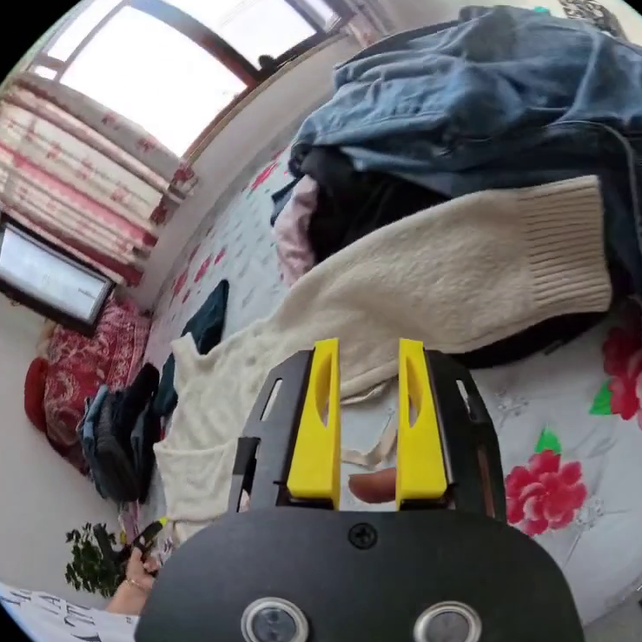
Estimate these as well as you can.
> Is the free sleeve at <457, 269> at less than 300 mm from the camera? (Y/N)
Y.
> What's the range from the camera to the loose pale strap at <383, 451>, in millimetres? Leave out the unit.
213
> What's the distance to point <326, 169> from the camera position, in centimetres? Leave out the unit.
26
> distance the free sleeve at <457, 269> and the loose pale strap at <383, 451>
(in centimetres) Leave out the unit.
18
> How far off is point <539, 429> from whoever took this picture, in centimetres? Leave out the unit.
13
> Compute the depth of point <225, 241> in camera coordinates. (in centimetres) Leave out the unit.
90
